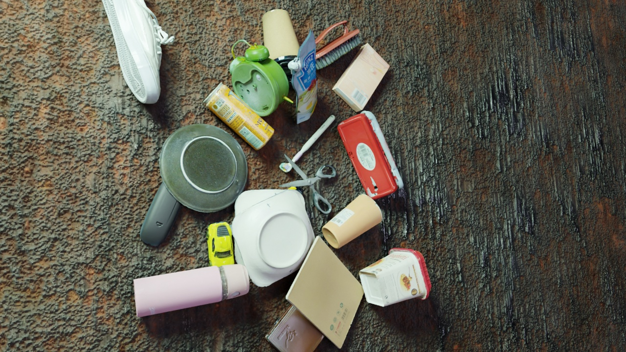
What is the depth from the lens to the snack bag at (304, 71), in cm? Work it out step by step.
Edges: (306, 37), (308, 119)
Real size across the line of sight ≈ 16.9 cm
Size in pixels = √((308 − 306)² + (119 − 37)²) = 82 px
Focal length ≈ 450 px
Depth = focal length × real size / size in pixels = 450 × 16.9 / 82 = 92.7 cm
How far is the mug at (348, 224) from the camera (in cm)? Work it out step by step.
Edges: (326, 240), (376, 203)
Real size across the line of sight ≈ 13.8 cm
Size in pixels = √((376 − 326)² + (240 − 203)²) = 62 px
Depth = focal length × real size / size in pixels = 450 × 13.8 / 62 = 100.2 cm
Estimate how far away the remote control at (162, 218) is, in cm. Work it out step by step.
Edges: (167, 189), (144, 242)
Real size across the line of sight ≈ 10.8 cm
Size in pixels = √((167 − 144)² + (242 − 189)²) = 58 px
Depth = focal length × real size / size in pixels = 450 × 10.8 / 58 = 83.8 cm
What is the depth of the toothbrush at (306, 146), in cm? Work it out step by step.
Edges: (281, 170), (335, 118)
Real size across the line of sight ≈ 16.7 cm
Size in pixels = √((335 − 281)² + (170 − 118)²) = 75 px
Depth = focal length × real size / size in pixels = 450 × 16.7 / 75 = 100.2 cm
